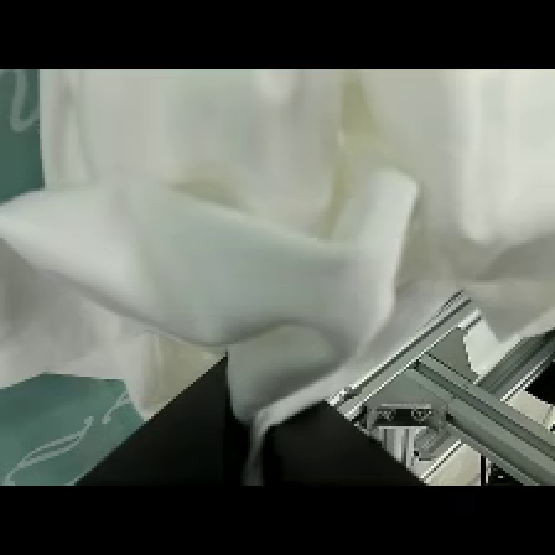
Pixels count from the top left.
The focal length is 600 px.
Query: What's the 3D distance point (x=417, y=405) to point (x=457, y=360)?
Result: Approximately 0.033 m.
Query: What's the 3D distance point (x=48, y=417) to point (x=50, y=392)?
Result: Approximately 0.010 m.
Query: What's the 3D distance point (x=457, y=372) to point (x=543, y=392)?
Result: Approximately 0.282 m.
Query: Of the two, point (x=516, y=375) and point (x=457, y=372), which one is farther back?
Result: Point (x=516, y=375).
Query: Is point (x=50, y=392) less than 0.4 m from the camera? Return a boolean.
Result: True
